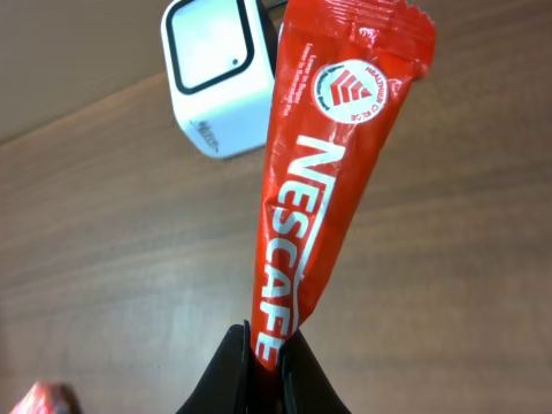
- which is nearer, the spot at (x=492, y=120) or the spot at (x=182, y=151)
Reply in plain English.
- For the spot at (x=492, y=120) versus the spot at (x=182, y=151), closer to the camera is the spot at (x=492, y=120).
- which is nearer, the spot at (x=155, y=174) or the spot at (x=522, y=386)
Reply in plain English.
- For the spot at (x=155, y=174) versus the spot at (x=522, y=386), closer to the camera is the spot at (x=522, y=386).
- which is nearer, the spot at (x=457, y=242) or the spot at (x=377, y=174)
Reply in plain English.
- For the spot at (x=457, y=242) versus the spot at (x=377, y=174), closer to the camera is the spot at (x=457, y=242).
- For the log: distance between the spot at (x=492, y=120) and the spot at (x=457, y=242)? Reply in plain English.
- The 3D distance between the spot at (x=492, y=120) and the spot at (x=457, y=242) comes to 88 mm.
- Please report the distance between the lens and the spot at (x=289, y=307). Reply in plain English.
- From the viewpoint of this photo, the spot at (x=289, y=307) is 74 mm away.
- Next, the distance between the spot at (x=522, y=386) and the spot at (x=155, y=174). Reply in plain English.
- The Euclidean distance from the spot at (x=522, y=386) to the spot at (x=155, y=174) measures 333 mm.
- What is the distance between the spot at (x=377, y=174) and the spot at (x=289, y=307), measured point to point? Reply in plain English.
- The actual distance between the spot at (x=377, y=174) and the spot at (x=289, y=307) is close to 212 mm.
